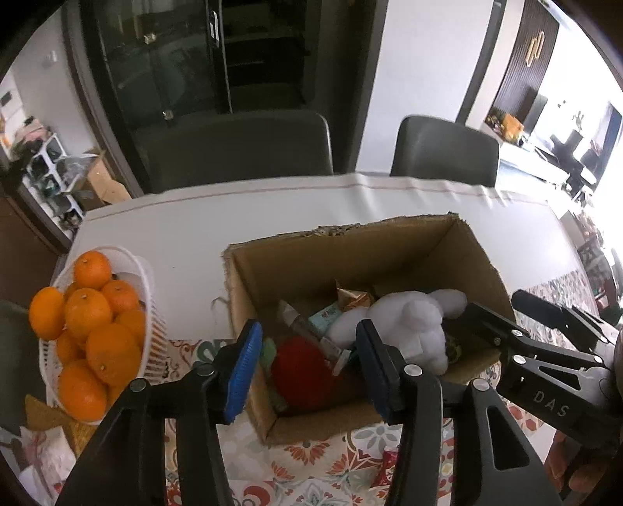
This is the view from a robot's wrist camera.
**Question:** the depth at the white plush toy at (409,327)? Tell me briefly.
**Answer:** It's 0.177 meters away.

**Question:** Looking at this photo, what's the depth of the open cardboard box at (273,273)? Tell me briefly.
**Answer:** It's 0.222 meters away.

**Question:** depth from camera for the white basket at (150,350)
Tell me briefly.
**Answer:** Approximately 0.217 meters.

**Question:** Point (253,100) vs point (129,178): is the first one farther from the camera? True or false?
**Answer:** True

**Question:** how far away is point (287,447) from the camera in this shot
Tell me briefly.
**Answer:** It's 0.226 meters away.

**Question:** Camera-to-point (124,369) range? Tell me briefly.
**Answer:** 0.169 meters.

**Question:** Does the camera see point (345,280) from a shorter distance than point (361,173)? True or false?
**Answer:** True

